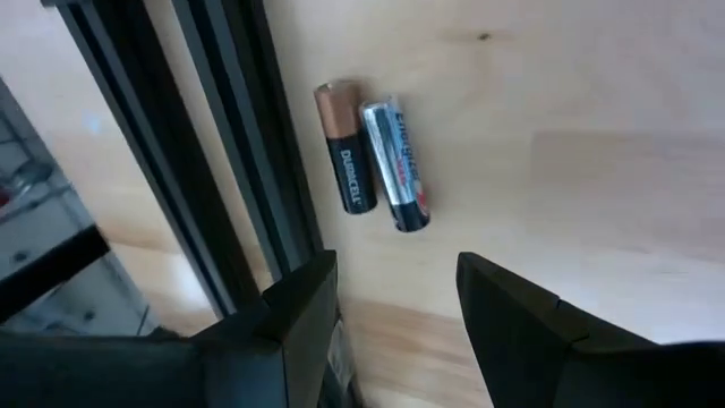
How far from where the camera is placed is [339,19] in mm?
120

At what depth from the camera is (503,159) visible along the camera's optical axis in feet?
0.416

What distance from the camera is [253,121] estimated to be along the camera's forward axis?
5.34 inches

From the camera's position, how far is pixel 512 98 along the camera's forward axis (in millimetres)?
115

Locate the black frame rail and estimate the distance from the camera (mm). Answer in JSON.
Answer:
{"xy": [245, 170], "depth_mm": 152}

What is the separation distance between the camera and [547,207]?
131 mm

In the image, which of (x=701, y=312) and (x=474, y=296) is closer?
(x=474, y=296)

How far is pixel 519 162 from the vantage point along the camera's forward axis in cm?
12.5

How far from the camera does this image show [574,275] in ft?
0.466

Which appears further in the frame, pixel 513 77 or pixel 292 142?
pixel 292 142

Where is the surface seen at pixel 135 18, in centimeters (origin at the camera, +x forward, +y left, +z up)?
(13.6, 8.7, 7.1)

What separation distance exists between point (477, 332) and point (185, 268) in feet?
0.652

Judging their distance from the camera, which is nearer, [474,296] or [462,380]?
[474,296]

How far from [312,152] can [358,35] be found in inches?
2.03

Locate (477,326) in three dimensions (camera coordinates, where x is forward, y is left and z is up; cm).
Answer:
(9.1, -2.8, -3.0)

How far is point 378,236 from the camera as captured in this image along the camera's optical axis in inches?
6.61

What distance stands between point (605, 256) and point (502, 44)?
0.085 metres

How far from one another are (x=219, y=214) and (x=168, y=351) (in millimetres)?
166
